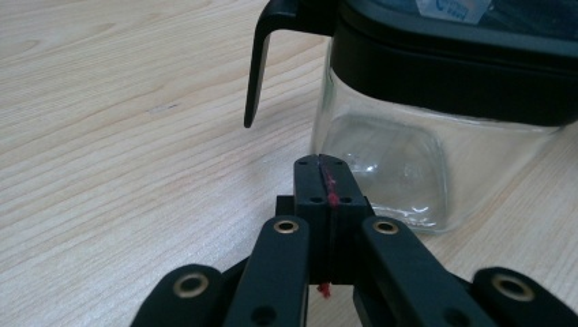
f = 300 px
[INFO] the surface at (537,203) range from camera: 5.7 in
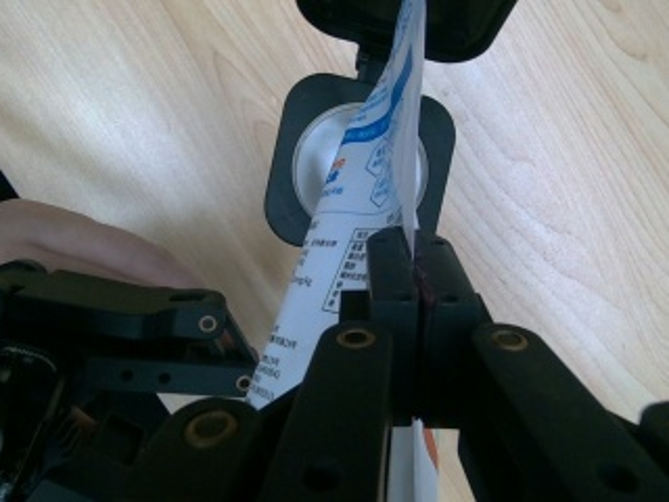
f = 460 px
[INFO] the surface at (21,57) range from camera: 10.6 in
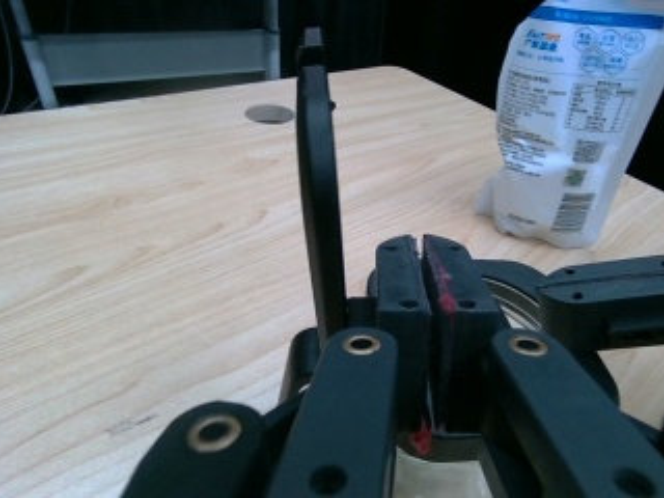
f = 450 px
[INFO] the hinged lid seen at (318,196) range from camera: 3.2 in
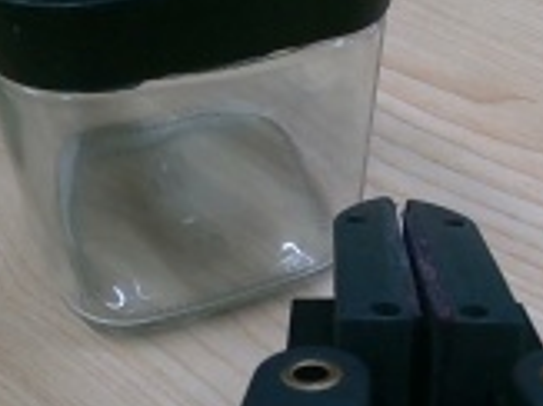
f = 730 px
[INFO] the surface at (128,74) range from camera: 4.6 in
